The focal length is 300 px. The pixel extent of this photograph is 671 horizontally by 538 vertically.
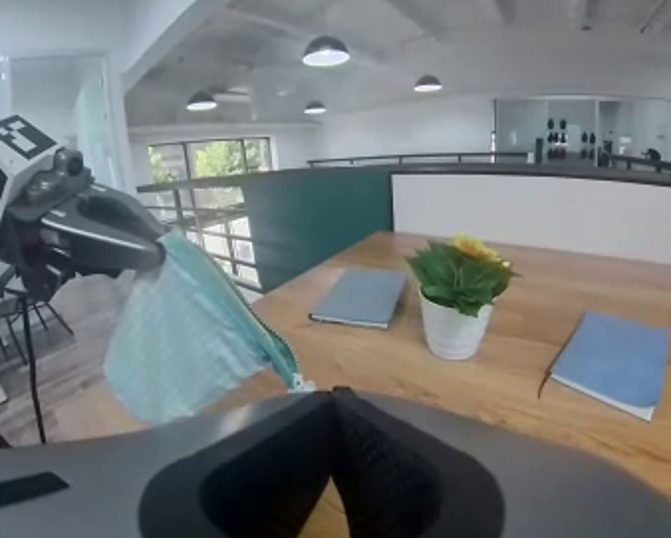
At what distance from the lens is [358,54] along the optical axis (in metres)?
4.135

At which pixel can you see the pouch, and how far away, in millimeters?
(185, 326), 233 millimeters

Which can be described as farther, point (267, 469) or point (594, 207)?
point (594, 207)

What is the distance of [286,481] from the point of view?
0.086 m

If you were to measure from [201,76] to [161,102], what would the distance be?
28.38 inches

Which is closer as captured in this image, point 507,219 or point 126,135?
point 507,219

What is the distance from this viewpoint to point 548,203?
0.715 m

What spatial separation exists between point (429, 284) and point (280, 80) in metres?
5.450

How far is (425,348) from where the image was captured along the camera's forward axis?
45.2 centimetres

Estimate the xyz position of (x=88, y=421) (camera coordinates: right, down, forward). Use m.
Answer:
(-0.334, 0.217, 0.322)

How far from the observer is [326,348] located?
0.479 metres

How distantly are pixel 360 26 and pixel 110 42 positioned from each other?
327.1 centimetres

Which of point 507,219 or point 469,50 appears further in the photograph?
point 469,50

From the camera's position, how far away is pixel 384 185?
1.020m

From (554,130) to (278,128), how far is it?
5.310 metres

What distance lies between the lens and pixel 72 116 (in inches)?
99.27

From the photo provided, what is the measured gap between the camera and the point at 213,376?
23.3cm

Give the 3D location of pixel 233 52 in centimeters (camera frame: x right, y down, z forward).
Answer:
(-150.8, -313.5, 359.4)
